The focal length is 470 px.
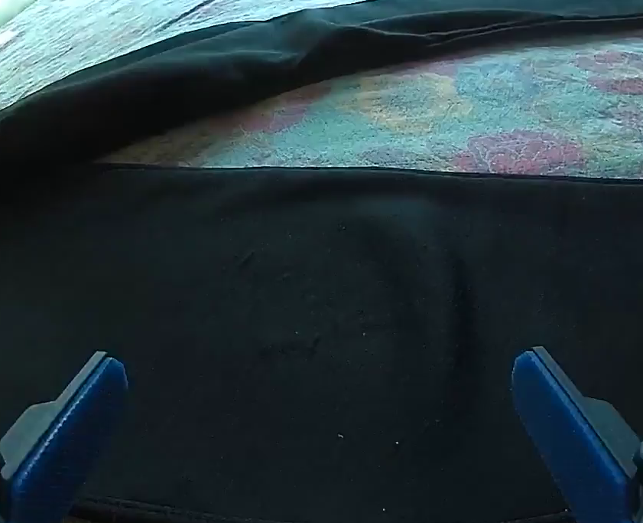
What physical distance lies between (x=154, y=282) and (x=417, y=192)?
13.4 cm

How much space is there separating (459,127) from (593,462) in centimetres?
21.7

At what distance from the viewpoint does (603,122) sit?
231 millimetres

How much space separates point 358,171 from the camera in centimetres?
24.3

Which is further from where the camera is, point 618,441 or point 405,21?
point 405,21

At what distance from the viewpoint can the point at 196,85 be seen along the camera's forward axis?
0.315 metres

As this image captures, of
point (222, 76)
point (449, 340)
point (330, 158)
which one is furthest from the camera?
point (222, 76)

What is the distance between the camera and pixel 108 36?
1.960ft

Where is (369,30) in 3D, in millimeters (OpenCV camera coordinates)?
(37, -175, 327)

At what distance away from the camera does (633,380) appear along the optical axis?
5.33 inches

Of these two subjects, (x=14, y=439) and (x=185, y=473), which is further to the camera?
(x=185, y=473)

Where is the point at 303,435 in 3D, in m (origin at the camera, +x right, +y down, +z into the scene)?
(-0.006, 0.059, 0.152)

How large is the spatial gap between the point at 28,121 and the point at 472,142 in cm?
32.2

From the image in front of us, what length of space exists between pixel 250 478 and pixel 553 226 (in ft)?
0.524

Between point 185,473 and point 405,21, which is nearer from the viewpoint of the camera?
point 185,473

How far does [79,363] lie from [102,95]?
0.700ft

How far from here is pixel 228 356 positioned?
180 mm

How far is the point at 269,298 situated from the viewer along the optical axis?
0.197m

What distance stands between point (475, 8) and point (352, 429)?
35.7 cm

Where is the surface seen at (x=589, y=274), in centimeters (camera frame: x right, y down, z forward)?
(10.9, 0.7, 17.0)

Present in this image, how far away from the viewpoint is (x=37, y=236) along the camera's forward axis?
26.4 cm

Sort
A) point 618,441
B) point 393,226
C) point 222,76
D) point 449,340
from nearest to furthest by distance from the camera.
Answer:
point 618,441 → point 449,340 → point 393,226 → point 222,76

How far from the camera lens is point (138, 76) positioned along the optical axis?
311 millimetres
